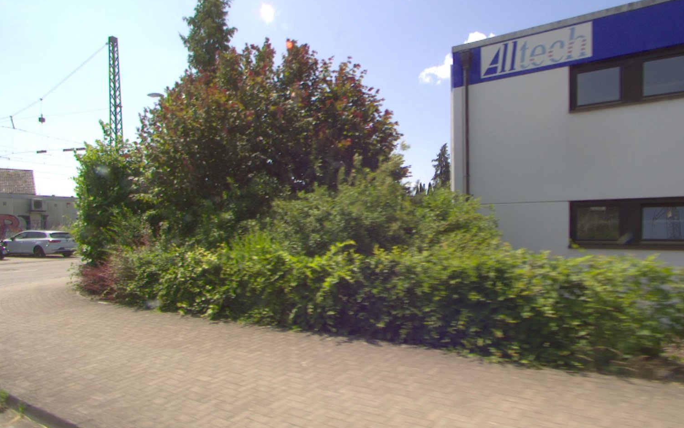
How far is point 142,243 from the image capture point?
10.6m

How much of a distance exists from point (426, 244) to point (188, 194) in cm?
547

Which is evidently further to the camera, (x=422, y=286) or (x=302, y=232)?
(x=302, y=232)

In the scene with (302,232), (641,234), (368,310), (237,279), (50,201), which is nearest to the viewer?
(368,310)

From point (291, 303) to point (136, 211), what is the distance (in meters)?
7.49

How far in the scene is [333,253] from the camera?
20.0ft

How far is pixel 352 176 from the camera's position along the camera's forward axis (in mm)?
9002

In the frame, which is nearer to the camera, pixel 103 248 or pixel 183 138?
pixel 183 138

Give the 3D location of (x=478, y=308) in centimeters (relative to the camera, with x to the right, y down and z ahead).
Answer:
(144, 95, 459)

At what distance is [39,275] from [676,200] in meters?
20.2

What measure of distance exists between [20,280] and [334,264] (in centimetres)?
1446

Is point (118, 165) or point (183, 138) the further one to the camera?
point (118, 165)

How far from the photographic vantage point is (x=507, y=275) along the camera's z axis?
4452mm

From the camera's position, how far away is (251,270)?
6273mm

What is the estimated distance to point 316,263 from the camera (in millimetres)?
6043

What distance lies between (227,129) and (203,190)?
1221mm

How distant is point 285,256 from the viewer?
20.3 ft

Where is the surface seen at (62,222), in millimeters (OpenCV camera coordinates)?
(-19028, 635, 32485)

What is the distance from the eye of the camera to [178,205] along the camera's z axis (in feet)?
31.0

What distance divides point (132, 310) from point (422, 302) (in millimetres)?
5385

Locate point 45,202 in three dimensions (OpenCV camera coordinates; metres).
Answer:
(-19.16, -0.64, 31.01)

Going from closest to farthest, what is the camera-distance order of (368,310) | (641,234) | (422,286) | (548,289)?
1. (548,289)
2. (422,286)
3. (368,310)
4. (641,234)

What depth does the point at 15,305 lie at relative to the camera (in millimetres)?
9462
